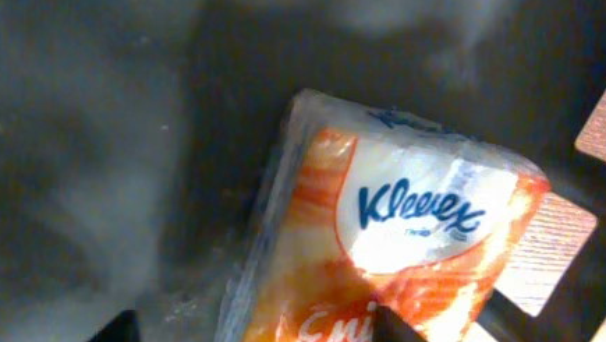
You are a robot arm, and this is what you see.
Need depth of the spot at pixel 429,63 from the camera. (Unit: inches) Answer in a sentence.
From the viewpoint of this photo, the spot at pixel 429,63 is 3.9 inches away.
distance from the spot at pixel 315,119 to the spot at pixel 236,208 (inches)? Answer in a sentence.
The distance of the spot at pixel 315,119 from the spot at pixel 236,208 is about 1.2 inches.
Give me the range from the camera to the spot at pixel 184,53. (Unit: inches) Answer in a sentence.
From the lens, the spot at pixel 184,53 is about 3.2 inches away.
Any idea how far the spot at pixel 429,233 is from the spot at pixel 452,332 (inches)? Answer in a sentence.
The real-world distance between the spot at pixel 429,233 and the spot at pixel 452,332 is approximately 1.1 inches.
